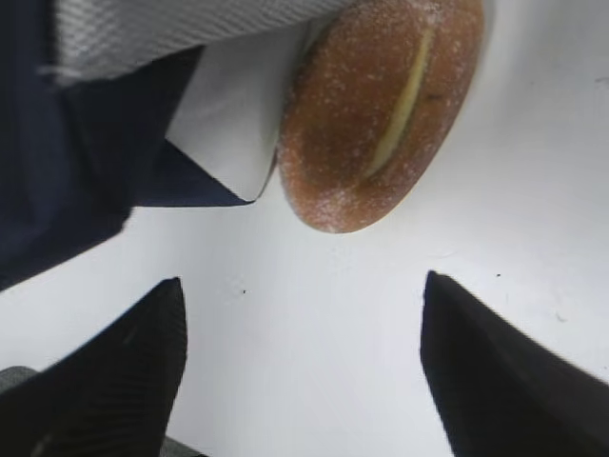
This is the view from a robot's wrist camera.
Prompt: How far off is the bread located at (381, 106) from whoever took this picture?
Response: It's roughly 17.2 cm from the lens.

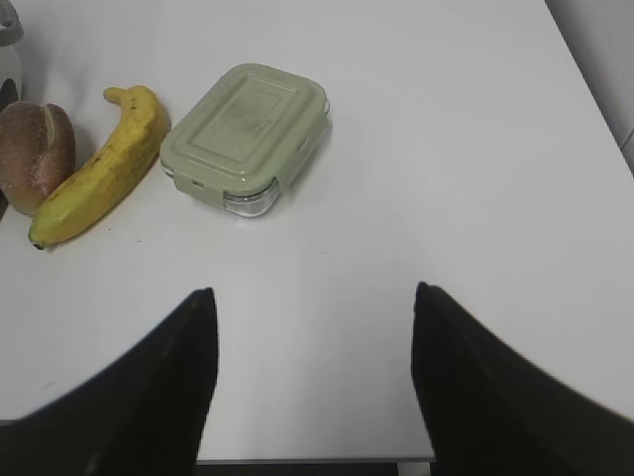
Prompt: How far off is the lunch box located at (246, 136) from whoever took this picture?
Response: It's roughly 39.8 cm from the lens.

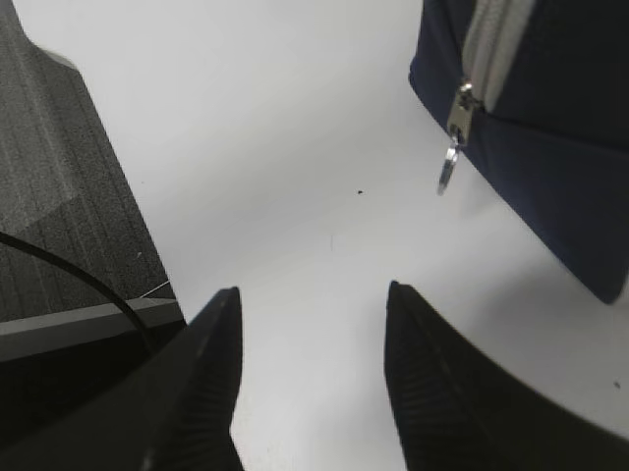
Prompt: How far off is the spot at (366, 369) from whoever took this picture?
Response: It's roughly 22.8 cm from the lens.

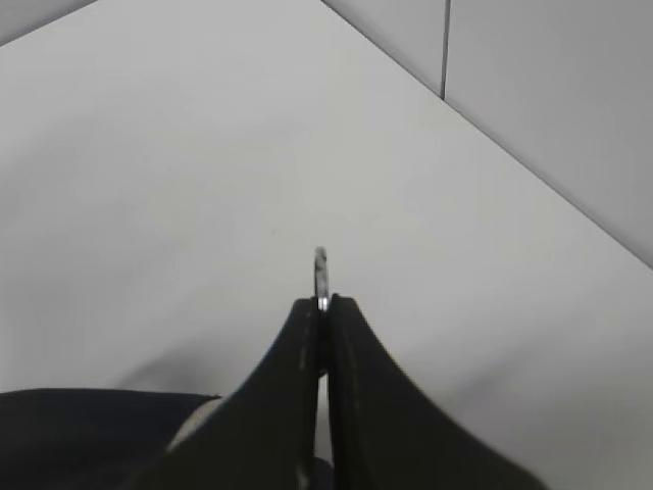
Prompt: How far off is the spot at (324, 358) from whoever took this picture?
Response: It's roughly 10.3 cm from the lens.

